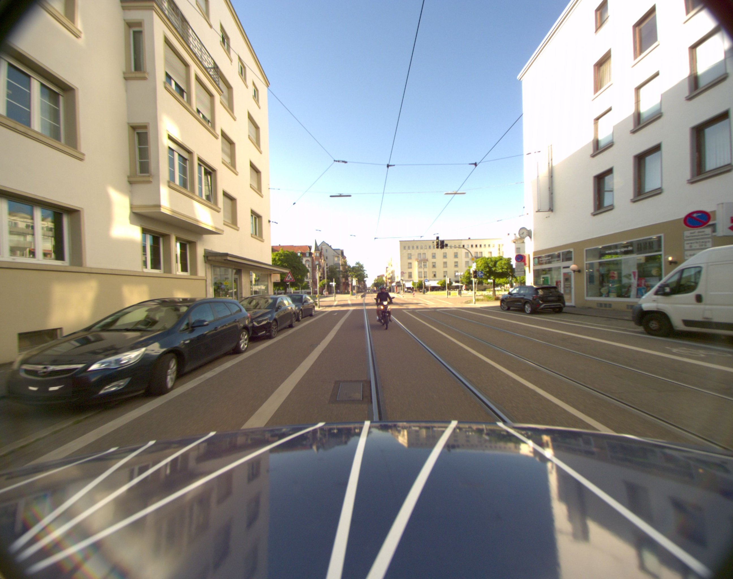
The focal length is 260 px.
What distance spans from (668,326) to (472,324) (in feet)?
18.8

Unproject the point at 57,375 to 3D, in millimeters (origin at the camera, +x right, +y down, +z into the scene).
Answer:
(-3956, 1062, 3282)

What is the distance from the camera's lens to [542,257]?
19.5m

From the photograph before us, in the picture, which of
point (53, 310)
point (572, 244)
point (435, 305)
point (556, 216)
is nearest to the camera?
point (53, 310)

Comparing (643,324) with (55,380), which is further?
(643,324)

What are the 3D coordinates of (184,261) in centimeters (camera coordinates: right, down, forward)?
(-809, -136, 1135)

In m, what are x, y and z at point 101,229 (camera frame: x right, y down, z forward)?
(-7.63, -1.80, 7.35)

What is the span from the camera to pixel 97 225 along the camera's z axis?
725 cm

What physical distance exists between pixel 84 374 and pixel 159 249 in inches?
403

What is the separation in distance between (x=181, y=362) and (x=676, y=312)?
38.7ft

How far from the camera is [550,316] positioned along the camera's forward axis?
13.5m

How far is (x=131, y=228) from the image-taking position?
8.31m

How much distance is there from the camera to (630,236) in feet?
39.8

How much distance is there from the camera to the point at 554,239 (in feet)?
56.1

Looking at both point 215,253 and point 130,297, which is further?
point 215,253

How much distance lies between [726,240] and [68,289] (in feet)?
63.0

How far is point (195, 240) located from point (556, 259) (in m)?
23.1

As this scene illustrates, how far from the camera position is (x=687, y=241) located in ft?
28.1

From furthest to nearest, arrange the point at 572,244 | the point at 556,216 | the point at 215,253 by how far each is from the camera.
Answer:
1. the point at 556,216
2. the point at 572,244
3. the point at 215,253

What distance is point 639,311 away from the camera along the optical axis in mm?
7923

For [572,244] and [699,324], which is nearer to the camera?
[699,324]

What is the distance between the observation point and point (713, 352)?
6.20 m

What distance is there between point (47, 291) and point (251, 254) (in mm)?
10882
